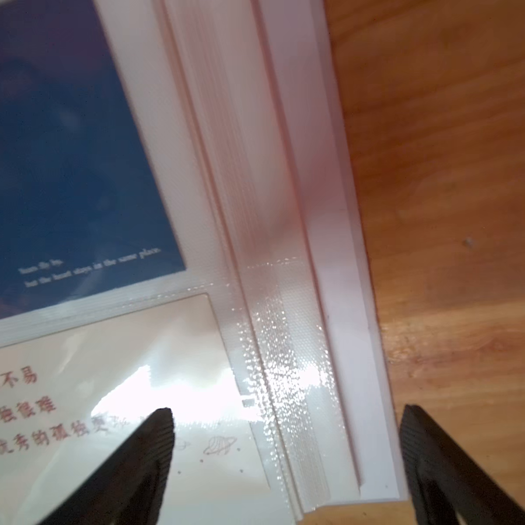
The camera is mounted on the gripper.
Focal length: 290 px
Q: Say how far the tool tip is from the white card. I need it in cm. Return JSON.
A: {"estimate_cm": 10.8}
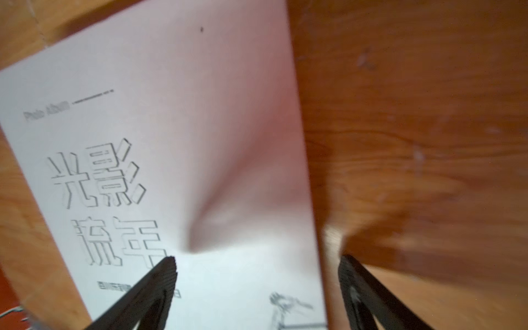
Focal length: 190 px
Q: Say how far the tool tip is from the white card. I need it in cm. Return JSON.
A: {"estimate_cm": 9.0}
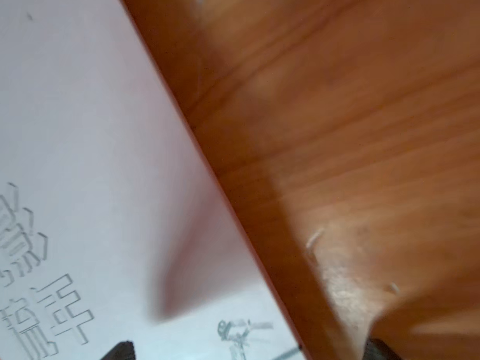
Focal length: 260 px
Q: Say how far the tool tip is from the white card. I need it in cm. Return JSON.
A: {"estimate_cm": 10.9}
